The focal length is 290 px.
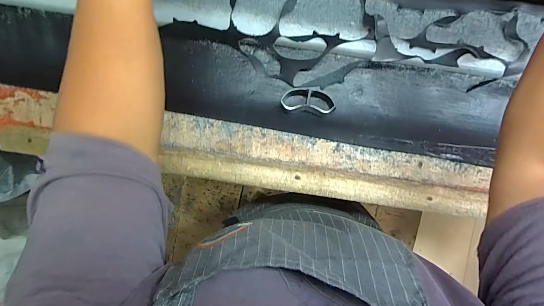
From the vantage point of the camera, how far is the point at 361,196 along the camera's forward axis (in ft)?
1.42

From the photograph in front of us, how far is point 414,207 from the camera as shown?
0.43 metres

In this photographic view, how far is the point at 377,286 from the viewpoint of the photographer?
235 mm

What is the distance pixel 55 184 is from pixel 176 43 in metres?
0.33

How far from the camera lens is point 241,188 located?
1364 mm

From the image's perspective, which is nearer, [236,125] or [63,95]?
[63,95]

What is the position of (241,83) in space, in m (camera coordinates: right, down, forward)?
(-0.052, -0.118, 0.486)

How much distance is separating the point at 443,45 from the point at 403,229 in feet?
3.77

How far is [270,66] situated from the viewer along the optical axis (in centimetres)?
48.5

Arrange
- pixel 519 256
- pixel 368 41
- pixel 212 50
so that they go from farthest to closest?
pixel 212 50
pixel 368 41
pixel 519 256

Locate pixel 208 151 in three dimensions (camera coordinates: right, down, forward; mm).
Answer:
(-105, -2, 473)

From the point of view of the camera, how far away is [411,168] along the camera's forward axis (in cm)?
46.9

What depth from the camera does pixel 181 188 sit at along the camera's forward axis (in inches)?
53.93

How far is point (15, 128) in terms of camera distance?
45.8cm

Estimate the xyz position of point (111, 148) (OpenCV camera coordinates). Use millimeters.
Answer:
(-146, -4, 261)

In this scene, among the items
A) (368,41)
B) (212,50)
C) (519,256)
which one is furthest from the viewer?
(212,50)

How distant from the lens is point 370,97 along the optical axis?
18.99 inches

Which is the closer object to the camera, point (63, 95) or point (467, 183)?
point (63, 95)

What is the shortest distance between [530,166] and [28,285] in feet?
1.40

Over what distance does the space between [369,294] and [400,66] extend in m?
0.38

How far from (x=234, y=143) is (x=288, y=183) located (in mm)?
115

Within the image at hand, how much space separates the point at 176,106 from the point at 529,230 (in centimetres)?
47.0

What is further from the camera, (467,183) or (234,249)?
(467,183)
